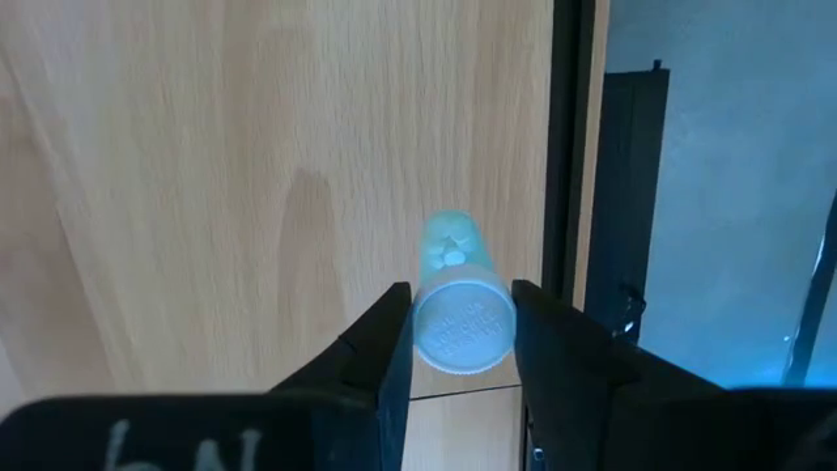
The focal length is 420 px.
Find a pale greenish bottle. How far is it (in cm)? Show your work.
Position in the image: (457, 312)
Endpoints: (417, 292), (509, 292)
Span in pixels = 509 − 417 = 92 px
Real span ≈ 2.1 cm
Distance = focal length × real span / span in pixels = 420 × 2.1 / 92 = 9.6 cm
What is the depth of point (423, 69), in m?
0.158
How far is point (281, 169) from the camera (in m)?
0.165
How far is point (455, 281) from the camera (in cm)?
9.5
